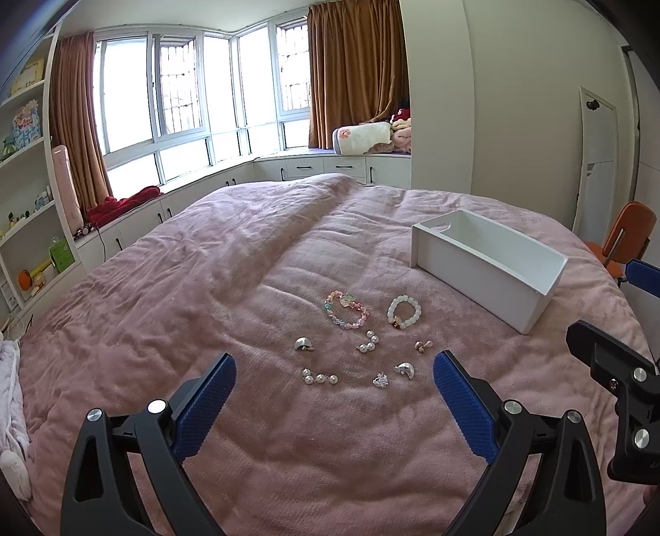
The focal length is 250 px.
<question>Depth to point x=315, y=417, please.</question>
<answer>~27.3 cm</answer>
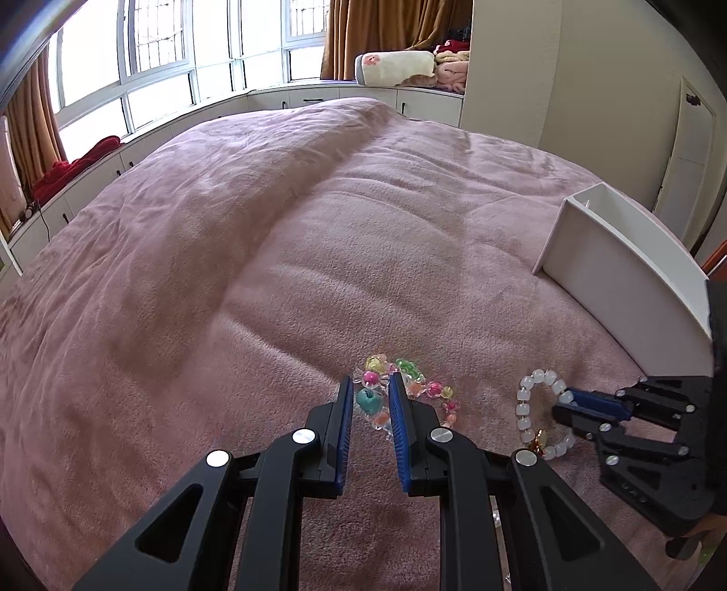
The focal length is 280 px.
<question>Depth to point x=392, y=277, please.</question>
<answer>~22.3 cm</answer>
